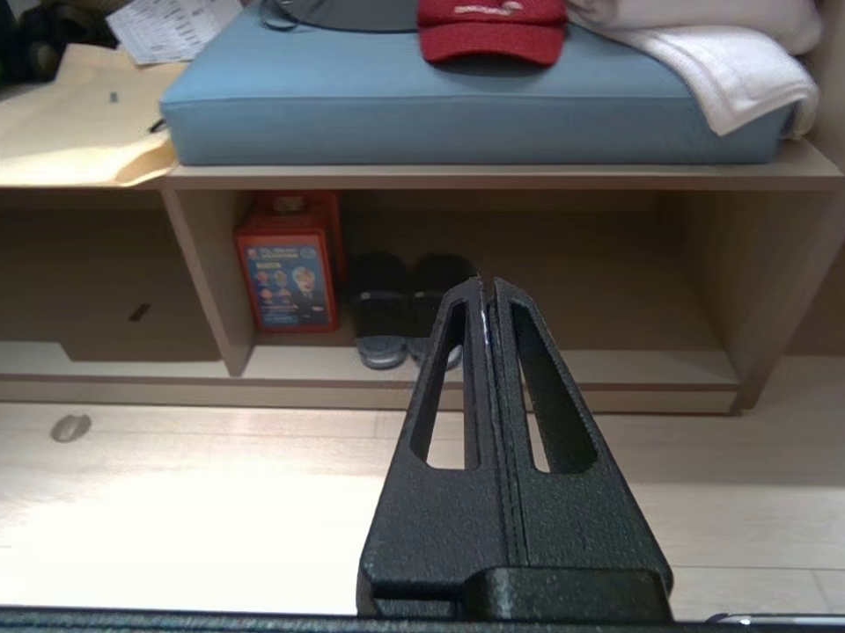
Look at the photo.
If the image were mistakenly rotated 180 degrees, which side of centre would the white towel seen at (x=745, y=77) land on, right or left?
left
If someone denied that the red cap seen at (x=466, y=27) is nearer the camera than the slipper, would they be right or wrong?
wrong
